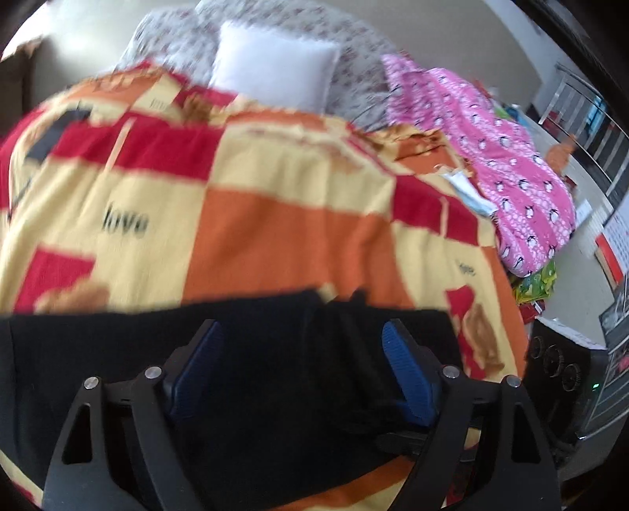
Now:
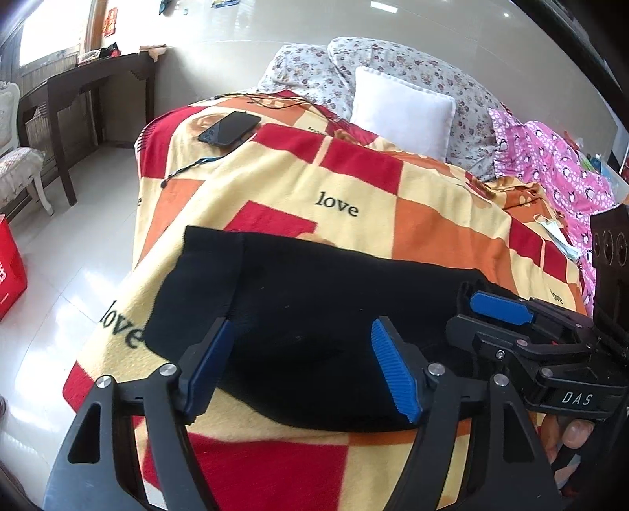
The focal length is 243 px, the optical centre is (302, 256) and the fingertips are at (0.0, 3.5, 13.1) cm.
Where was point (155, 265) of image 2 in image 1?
out of view
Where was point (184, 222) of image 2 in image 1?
out of view
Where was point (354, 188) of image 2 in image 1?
[147, 191]
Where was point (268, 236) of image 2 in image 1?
[28, 314]
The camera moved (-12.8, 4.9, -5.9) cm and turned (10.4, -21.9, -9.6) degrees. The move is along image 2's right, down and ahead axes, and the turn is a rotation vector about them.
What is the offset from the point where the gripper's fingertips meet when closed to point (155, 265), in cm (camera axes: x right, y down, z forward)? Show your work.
Match in image 1: out of view, so can't triangulate
Depth ≈ 18.2 cm
Right of the camera ≈ -12.7 cm
Down from the camera ≈ 0.8 cm
Offset = (right, down, depth) - fingertips = (-12.7, 0.8, 18.2) - (0.0, 3.5, 13.1) = (-12.7, -2.7, 5.1) cm
Between the fingers? no
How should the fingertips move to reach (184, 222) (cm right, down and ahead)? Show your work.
Match in image 1: out of view, so can't triangulate
Depth ≈ 22.5 cm
Right of the camera ≈ -12.1 cm
Down from the camera ≈ -3.5 cm
Offset = (right, down, depth) - fingertips = (-12.1, -3.5, 22.5) - (0.0, 3.5, 13.1) = (-12.1, -7.0, 9.4) cm
Between the fingers? no
